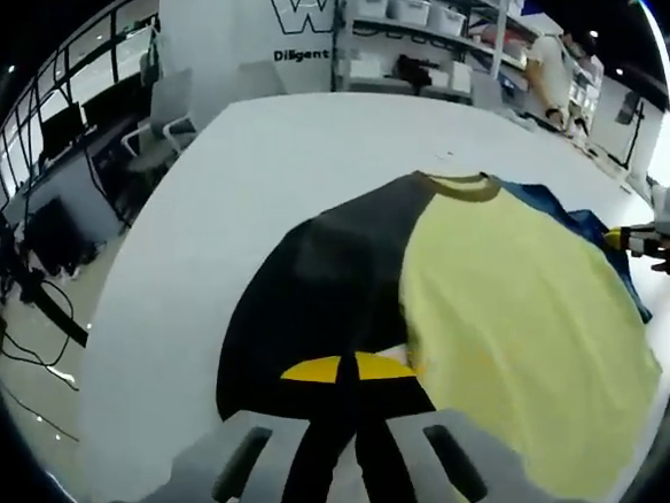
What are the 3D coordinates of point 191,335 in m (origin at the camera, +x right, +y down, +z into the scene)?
(-0.124, 0.072, 0.174)

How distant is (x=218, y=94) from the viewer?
1.608 metres

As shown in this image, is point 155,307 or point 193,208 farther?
point 193,208

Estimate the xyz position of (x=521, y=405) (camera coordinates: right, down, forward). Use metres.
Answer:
(0.130, 0.112, 0.108)

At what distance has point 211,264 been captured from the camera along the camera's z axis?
9.39 inches

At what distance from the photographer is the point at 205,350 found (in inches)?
6.46

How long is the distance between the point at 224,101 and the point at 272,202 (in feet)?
6.584

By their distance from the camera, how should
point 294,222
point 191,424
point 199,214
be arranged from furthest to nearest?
point 199,214 → point 294,222 → point 191,424

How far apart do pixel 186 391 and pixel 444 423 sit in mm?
176

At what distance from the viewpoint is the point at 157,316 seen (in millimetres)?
186

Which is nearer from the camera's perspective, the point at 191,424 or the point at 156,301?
the point at 191,424

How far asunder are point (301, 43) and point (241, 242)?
2212mm

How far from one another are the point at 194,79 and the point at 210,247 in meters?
2.179

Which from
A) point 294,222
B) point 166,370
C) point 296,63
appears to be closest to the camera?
point 166,370

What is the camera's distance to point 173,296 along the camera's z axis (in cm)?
20.5

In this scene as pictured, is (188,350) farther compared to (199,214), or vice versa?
(199,214)

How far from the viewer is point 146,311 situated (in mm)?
189

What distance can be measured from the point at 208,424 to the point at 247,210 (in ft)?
0.861

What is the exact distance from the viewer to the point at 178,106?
1.421 meters

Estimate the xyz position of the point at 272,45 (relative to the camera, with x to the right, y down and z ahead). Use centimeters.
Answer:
(-57.7, -177.2, 149.8)

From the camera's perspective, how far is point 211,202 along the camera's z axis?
0.343 metres

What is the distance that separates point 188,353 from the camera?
0.528ft

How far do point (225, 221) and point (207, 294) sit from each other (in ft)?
0.410
